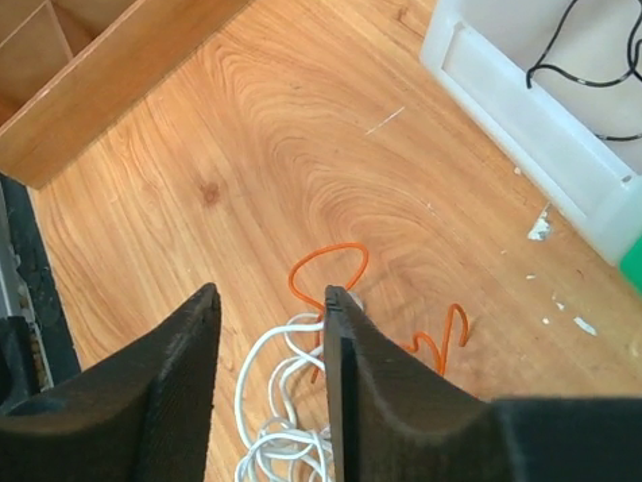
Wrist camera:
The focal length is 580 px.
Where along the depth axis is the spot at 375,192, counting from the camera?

approximately 10.9 in

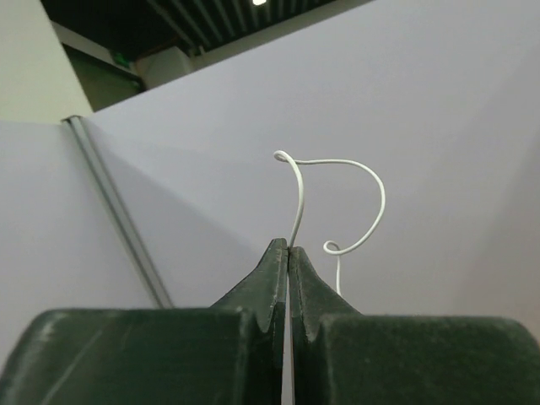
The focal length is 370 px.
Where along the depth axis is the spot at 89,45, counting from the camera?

approximately 111.0 in

